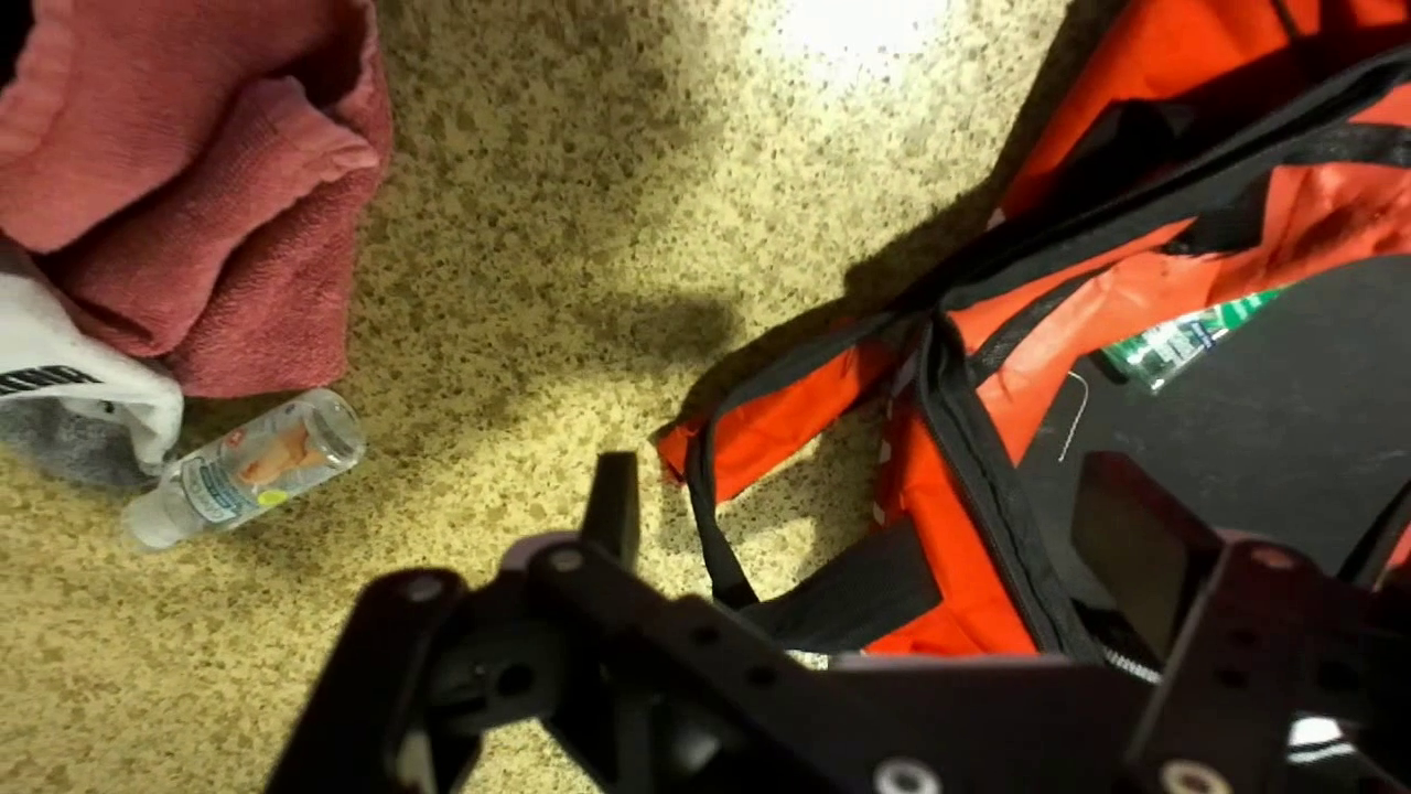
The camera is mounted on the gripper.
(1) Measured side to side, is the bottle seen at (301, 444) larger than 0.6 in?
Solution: Yes.
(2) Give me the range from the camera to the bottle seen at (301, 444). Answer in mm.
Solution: Roughly 311 mm.
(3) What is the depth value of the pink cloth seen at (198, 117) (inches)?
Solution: Roughly 9.8 in.
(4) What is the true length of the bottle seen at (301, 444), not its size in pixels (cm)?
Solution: Roughly 10.1 cm.
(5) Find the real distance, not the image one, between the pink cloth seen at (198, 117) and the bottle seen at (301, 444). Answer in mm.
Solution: Roughly 121 mm.
